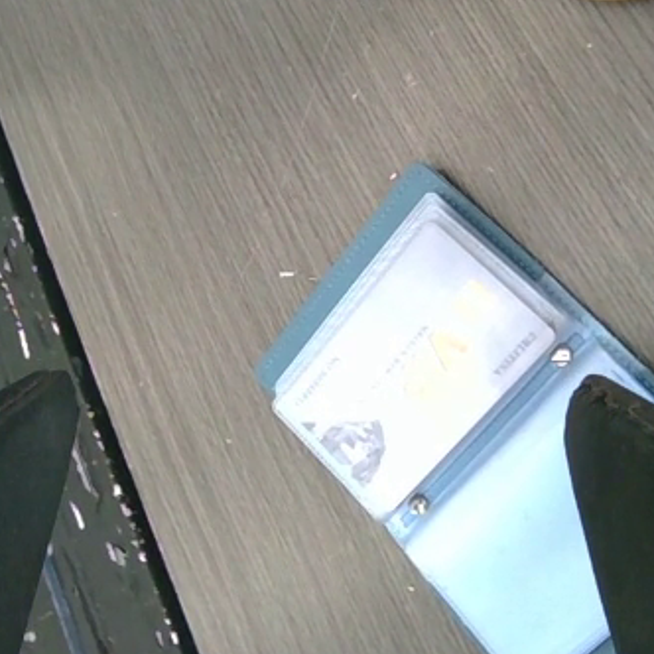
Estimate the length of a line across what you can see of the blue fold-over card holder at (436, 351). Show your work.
True size ≈ 9.9 cm
Edges: (399, 543), (603, 329)
Size in the image = √((603 − 399)² + (543 − 329)²) = 296 px
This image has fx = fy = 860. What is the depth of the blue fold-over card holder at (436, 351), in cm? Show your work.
Depth = focal length × true size / size in the image = 860 × 9.9 / 296 = 28.8 cm
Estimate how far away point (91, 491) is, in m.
0.385
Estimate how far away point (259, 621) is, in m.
0.332
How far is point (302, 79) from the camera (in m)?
0.325
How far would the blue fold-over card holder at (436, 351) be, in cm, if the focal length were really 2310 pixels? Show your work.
Depth = focal length × true size / size in the image = 2310 × 9.9 / 296 = 77.3 cm
